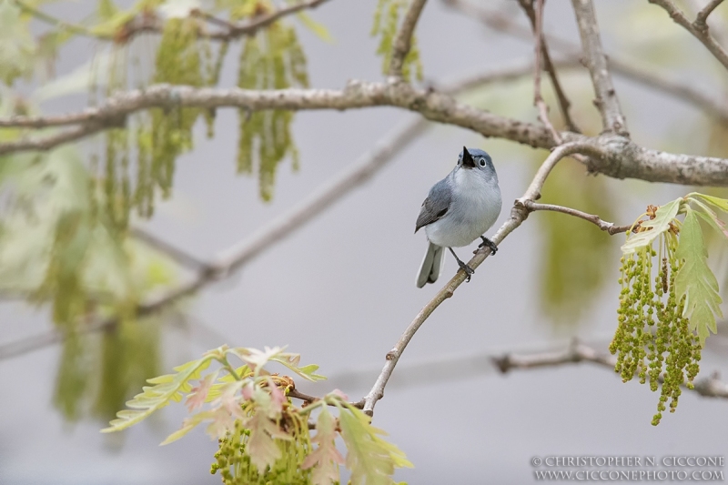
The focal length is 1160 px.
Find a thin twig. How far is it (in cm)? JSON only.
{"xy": [473, 263], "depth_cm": 66.6}
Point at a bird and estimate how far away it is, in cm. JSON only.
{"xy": [459, 212], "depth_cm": 79.7}
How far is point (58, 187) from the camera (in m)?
1.06
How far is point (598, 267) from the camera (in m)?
1.11
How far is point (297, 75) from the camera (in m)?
1.00
